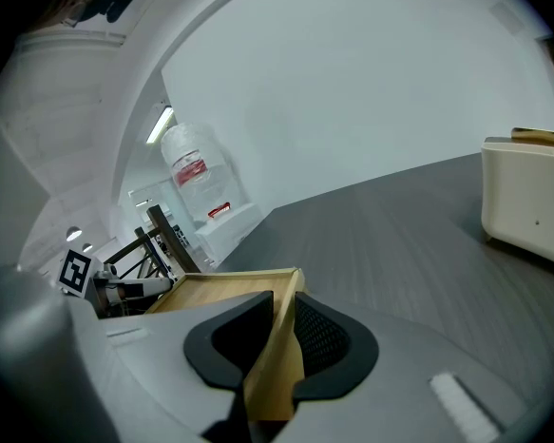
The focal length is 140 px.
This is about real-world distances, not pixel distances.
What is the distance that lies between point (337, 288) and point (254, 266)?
0.203m

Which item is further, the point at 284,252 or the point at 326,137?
the point at 326,137

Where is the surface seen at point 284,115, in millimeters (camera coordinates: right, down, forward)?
(27, -451, 541)

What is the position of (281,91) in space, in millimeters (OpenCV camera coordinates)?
(11, -547, 496)

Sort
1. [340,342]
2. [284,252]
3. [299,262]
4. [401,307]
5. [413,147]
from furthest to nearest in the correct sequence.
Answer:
[413,147]
[284,252]
[299,262]
[401,307]
[340,342]

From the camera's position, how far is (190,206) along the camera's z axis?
23.10 inches

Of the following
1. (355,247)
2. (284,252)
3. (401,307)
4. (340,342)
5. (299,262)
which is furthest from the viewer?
(284,252)

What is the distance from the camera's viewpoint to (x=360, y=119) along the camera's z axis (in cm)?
44.0

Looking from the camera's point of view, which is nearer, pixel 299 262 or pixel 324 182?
pixel 299 262

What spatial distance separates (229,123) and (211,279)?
0.747 meters

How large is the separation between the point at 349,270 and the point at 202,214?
599mm

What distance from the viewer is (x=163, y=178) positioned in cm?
368.7

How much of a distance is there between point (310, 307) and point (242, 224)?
558 millimetres

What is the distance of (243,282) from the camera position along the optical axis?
13.9 centimetres

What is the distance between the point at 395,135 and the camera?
41.0cm

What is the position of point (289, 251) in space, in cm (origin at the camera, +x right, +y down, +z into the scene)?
(2.7, 6.7, 31.9)

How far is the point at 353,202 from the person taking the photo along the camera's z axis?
15.67 inches

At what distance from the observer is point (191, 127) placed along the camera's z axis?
0.504 m

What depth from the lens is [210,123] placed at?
2.205ft

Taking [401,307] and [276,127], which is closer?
[401,307]

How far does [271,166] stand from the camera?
669 millimetres

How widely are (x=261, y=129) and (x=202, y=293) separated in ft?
2.211

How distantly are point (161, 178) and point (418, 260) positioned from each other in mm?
5223
